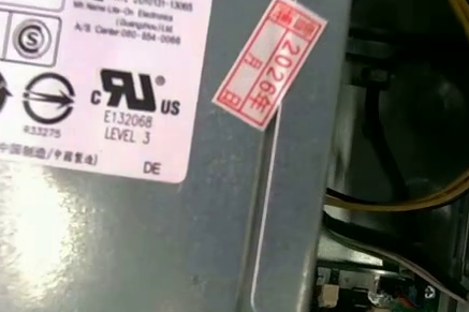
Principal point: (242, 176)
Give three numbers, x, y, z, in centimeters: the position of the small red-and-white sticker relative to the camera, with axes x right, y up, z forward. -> (0.2, 1.1, 4.9)
